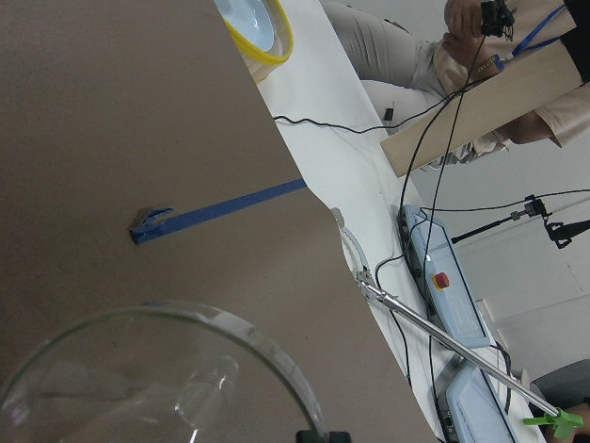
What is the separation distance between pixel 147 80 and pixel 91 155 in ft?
0.302

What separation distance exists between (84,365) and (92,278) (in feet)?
0.157

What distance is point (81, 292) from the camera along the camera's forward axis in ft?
0.725

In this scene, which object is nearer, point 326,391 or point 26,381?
point 26,381

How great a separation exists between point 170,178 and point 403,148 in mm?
779

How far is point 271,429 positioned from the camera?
9.86 inches

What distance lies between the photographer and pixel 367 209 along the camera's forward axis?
0.804 meters

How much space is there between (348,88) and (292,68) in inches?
9.34

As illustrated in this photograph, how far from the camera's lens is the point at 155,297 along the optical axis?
0.254 meters

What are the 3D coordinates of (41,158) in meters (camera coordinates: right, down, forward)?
(-0.136, -0.034, 0.234)

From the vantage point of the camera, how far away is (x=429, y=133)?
960 millimetres

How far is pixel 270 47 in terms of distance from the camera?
0.668 meters

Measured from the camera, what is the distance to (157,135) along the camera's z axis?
309 millimetres

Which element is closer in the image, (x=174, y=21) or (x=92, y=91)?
(x=92, y=91)

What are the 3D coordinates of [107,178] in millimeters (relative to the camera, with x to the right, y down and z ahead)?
(-112, -26, 262)

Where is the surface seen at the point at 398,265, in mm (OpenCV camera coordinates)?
(191, 81, 809)

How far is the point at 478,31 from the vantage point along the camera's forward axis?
127.8 cm

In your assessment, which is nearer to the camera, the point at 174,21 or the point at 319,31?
the point at 174,21

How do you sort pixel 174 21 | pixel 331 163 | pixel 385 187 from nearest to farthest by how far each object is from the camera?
pixel 174 21, pixel 331 163, pixel 385 187

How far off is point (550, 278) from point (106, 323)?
7.535ft

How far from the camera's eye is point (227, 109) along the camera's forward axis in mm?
390

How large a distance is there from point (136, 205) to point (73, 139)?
51 mm

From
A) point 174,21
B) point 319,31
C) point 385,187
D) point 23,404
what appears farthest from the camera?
point 319,31
